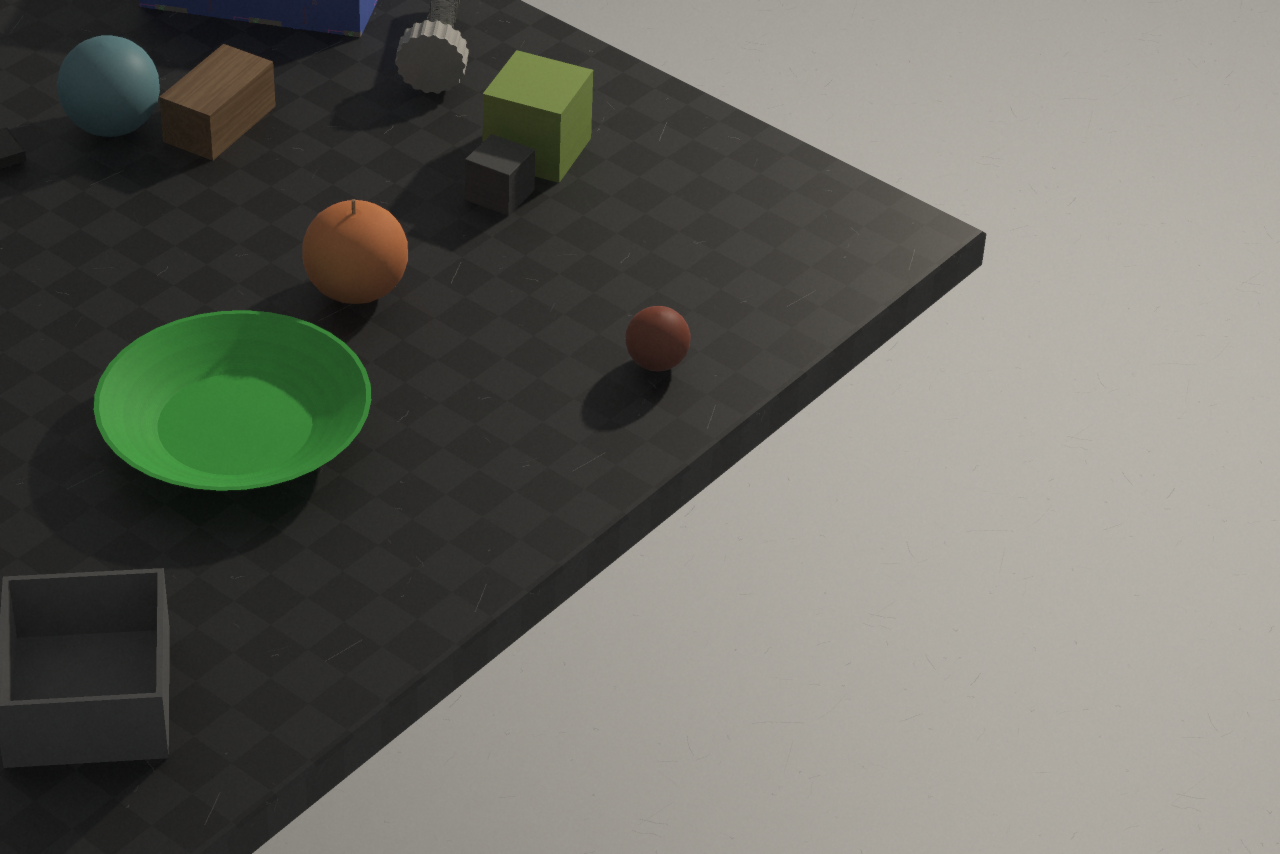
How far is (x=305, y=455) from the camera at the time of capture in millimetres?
1706

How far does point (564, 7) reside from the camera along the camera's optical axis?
11.211 feet

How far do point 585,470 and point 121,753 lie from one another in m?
0.337

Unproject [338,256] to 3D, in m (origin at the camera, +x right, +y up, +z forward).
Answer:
(-0.184, 0.104, 1.785)

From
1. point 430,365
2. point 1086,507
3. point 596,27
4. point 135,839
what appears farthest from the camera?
point 596,27

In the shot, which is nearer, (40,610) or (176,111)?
(40,610)

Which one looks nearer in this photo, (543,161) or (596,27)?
(543,161)

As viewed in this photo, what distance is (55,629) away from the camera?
62.74 inches

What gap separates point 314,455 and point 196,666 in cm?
16.7

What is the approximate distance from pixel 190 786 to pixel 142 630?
0.380 feet

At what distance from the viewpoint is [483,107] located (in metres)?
1.914

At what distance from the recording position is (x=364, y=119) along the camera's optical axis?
1975 mm

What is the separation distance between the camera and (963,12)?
344.1cm

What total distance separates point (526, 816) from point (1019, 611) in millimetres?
518

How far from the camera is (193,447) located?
1.715 metres

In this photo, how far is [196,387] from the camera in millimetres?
1755

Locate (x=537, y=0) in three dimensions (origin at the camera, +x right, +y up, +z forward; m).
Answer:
(-0.120, 0.500, 3.426)
